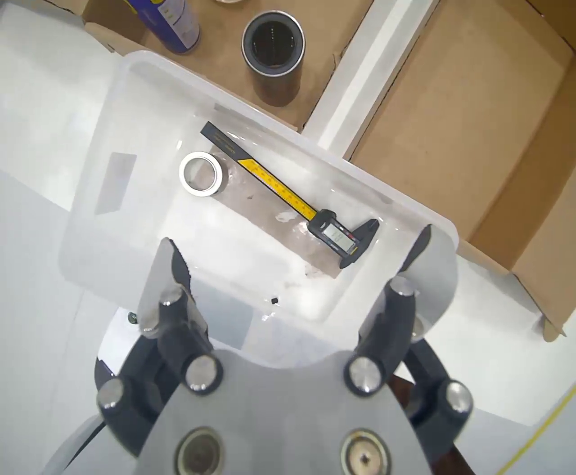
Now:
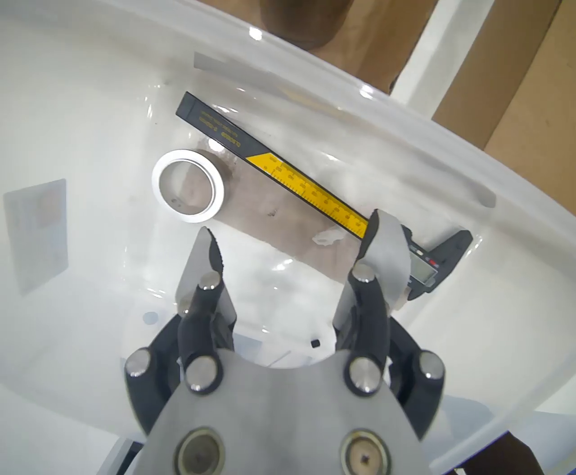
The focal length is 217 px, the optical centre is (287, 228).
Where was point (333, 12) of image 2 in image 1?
[285, 91]
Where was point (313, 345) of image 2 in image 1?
[273, 302]
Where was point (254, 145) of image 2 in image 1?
[243, 153]
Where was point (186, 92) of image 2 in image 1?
[208, 121]
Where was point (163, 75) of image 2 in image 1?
[196, 110]
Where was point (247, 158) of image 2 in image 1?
[238, 161]
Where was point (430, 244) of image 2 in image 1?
[352, 226]
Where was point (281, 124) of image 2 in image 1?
[259, 144]
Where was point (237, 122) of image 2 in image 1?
[235, 140]
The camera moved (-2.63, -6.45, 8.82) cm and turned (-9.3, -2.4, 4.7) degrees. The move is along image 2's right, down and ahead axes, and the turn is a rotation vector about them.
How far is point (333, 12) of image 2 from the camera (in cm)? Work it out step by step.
Same point in image 1: (285, 91)
Lens distortion: too large to triangulate
Estimated depth ≈ 9.1 cm
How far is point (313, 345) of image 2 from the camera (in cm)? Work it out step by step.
Same point in image 1: (273, 302)
Lens distortion: small
With the camera's turn undone = (273, 302) rotated by (9.3, 2.4, -4.7) degrees = (287, 265)
Shift in y = 265 - 345 = -80 px
Pixels from centre = 265 - 228 = 37 px
Depth = (focal length · move down - pixels from centre · move ahead) / shift = (217 · (-6.45) - 37 · 8.82) / (-80) = (-1399.65 - 326.34) / (-80) = -1725.99 / (-80) = 21.6 cm
